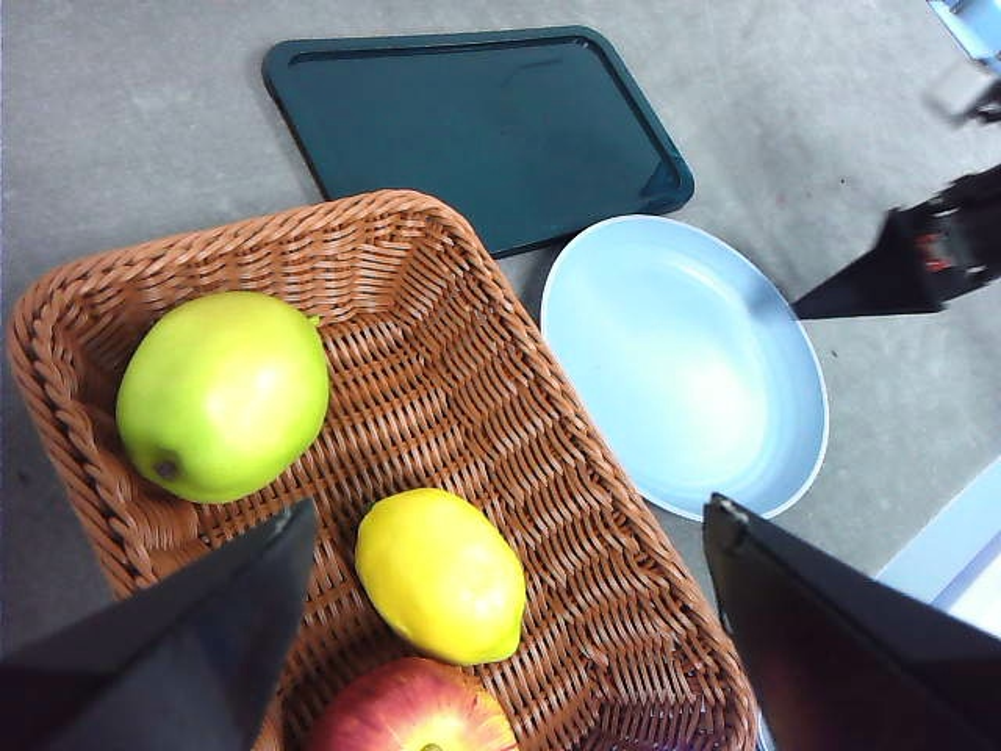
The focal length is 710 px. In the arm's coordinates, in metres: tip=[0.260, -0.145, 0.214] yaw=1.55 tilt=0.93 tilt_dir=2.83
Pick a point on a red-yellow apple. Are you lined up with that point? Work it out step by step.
Red-yellow apple: pixel (412, 712)
Spot straight below the gripper: (339, 664)
Offset right in the picture: about 0.019 m
Offset up in the picture: about -0.022 m
Picture right, in the arm's axes = (cos(yaw), sin(yaw)) = (cos(1.55), sin(1.55)) = (0.021, 1.000)
Picture up, in the arm's axes = (-sin(yaw), cos(yaw)) = (-1.000, 0.021)
Move = offset right * picture right + offset up * picture up = 0.019 * (0.021, 1.000) + (-0.022) * (-1.000, 0.021) = (0.022, 0.019) m
Goal = tip + move = (0.260, -0.145) + (0.022, 0.019) = (0.282, -0.126) m
Length of the move = sqrt(0.022^2 + 0.019^2) = 0.029 m
Lined up (within 0.02 m)? 0.029 >= 0.02, so no
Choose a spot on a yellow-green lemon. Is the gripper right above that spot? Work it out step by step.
Yellow-green lemon: pixel (438, 574)
Spot straight below the gripper: (339, 664)
Offset right in the picture: about 0.024 m
Offset up in the picture: about 0.025 m
Picture right, in the arm's axes = (cos(yaw), sin(yaw)) = (cos(1.55), sin(1.55)) = (0.021, 1.000)
Picture up, in the arm's axes = (-sin(yaw), cos(yaw)) = (-1.000, 0.021)
Move = offset right * picture right + offset up * picture up = 0.024 * (0.021, 1.000) + 0.025 * (-1.000, 0.021) = (-0.024, 0.025) m
Goal = tip + move = (0.260, -0.145) + (-0.024, 0.025) = (0.236, -0.120) m
Length of the move = sqrt((-0.024)^2 + 0.025^2) = 0.035 m
Lined up (within 0.02 m)? 0.035 >= 0.02, so no
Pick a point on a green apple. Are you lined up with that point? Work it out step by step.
Green apple: pixel (224, 395)
Spot straight below the gripper: (339, 664)
Offset right in the picture: about -0.062 m
Offset up in the picture: about 0.076 m
Picture right, in the arm's axes = (cos(yaw), sin(yaw)) = (cos(1.55), sin(1.55)) = (0.021, 1.000)
Picture up, in the arm's axes = (-sin(yaw), cos(yaw)) = (-1.000, 0.021)
Move = offset right * picture right + offset up * picture up = -0.062 * (0.021, 1.000) + 0.076 * (-1.000, 0.021) = (-0.077, -0.060) m
Goal = tip + move = (0.260, -0.145) + (-0.077, -0.060) = (0.183, -0.205) m
Length of the move = sqrt((-0.077)^2 + (-0.060)^2) = 0.098 m
Lined up (within 0.02 m)? 0.098 >= 0.02, so no
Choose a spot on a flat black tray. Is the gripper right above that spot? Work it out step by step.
Flat black tray: pixel (468, 125)
Spot straight below the gripper: (339, 664)
Offset right in the picture: about 0.042 m
Offset up in the picture: about 0.323 m
Picture right, in the arm's axes = (cos(yaw), sin(yaw)) = (cos(1.55), sin(1.55)) = (0.021, 1.000)
Picture up, in the arm's axes = (-sin(yaw), cos(yaw)) = (-1.000, 0.021)
Move = offset right * picture right + offset up * picture up = 0.042 * (0.021, 1.000) + 0.323 * (-1.000, 0.021) = (-0.322, 0.049) m
Goal = tip + move = (0.260, -0.145) + (-0.322, 0.049) = (-0.062, -0.096) m
Length of the move = sqrt((-0.322)^2 + 0.049^2) = 0.326 m
Lined up (within 0.02 m)? 0.326 >= 0.02, so no
